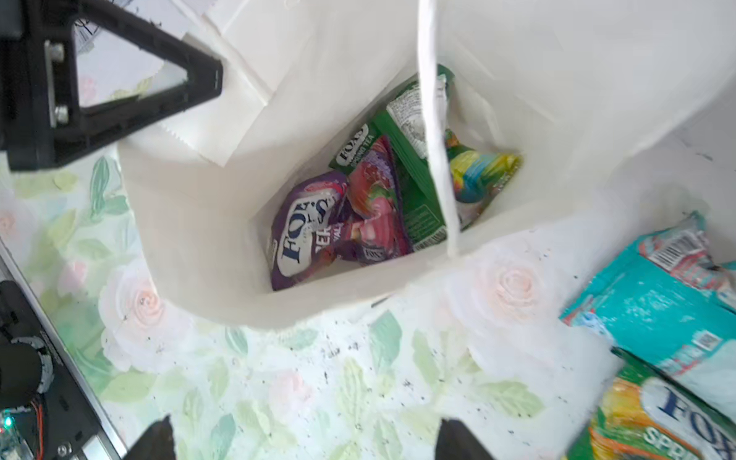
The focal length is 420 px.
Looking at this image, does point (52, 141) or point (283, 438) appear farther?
point (283, 438)

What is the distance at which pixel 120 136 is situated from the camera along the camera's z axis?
0.509ft

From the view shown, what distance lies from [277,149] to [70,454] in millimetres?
382

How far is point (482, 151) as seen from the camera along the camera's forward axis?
1.273 ft

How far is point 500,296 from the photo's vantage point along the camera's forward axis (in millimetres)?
408

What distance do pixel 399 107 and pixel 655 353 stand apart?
10.70 inches

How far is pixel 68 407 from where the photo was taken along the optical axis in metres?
0.40

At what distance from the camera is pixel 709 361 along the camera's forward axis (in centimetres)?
36.0

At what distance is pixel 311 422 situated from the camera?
397mm

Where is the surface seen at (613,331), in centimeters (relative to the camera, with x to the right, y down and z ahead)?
(19.4, 7.5, 37.7)

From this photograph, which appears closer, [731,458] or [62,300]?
[731,458]

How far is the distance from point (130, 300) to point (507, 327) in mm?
380

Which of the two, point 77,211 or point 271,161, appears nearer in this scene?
point 271,161

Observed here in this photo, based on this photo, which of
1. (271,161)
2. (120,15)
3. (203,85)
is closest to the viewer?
(120,15)

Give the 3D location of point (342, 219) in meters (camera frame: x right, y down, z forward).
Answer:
(-0.023, -0.008, 0.338)

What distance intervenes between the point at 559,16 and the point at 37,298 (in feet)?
1.77

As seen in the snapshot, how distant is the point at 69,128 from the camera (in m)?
0.14

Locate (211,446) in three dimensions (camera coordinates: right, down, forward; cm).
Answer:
(-15.5, 19.7, 39.6)

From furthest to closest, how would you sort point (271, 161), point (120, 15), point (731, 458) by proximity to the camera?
point (731, 458), point (271, 161), point (120, 15)

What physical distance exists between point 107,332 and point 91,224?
0.12 metres

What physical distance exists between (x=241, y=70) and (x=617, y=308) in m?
0.34

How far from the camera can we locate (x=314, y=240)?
12.90 inches

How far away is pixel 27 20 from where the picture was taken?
11.3 cm
